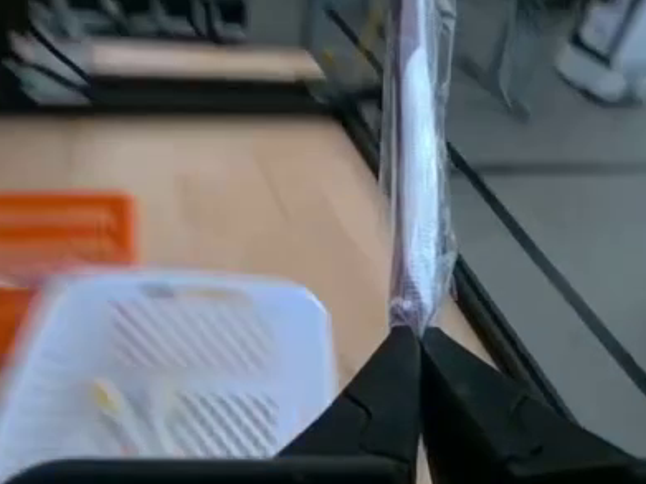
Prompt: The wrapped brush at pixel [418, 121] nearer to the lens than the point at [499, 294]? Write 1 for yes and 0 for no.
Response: 1

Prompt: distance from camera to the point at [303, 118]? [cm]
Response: 65.2 cm.

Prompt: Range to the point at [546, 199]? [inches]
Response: 90.2 in.

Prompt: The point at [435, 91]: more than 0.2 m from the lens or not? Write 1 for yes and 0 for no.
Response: 0

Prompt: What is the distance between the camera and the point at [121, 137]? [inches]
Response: 21.9 in.

